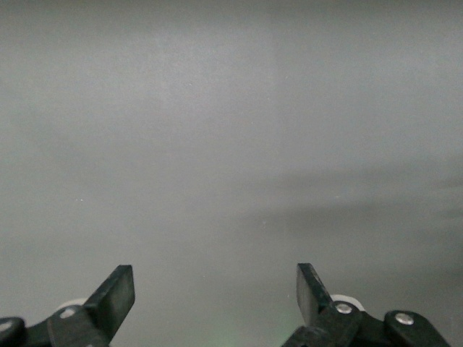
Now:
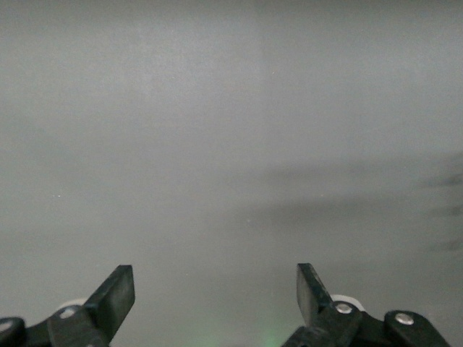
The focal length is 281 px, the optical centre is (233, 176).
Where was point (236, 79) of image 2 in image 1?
[251, 85]
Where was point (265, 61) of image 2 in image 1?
[278, 66]
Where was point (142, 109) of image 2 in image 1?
[160, 115]
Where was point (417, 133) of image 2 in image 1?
[432, 133]
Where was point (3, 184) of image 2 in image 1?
[29, 189]
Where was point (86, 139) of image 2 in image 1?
[107, 144]
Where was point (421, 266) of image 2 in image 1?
[440, 268]
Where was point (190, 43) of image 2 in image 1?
[206, 51]
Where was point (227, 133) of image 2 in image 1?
[242, 137]
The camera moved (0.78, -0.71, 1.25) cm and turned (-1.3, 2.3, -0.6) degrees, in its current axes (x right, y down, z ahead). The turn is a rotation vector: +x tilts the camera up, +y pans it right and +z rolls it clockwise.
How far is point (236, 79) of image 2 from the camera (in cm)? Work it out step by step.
Match in image 1: (251, 85)
Lens distortion: small
Without the rotation = (251, 85) rotated by (1.3, -2.3, 0.6) degrees = (241, 78)
Disparity in x = 241 - 236 = 5 px, too small to triangulate
Estimated depth ≈ 51.5 cm
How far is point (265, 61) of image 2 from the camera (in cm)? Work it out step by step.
Match in image 1: (278, 66)
Lens distortion: small
Without the rotation = (278, 66) rotated by (1.3, -2.3, 0.6) degrees = (268, 60)
Disparity in x = 268 - 265 = 3 px, too small to triangulate
Estimated depth ≈ 50.7 cm
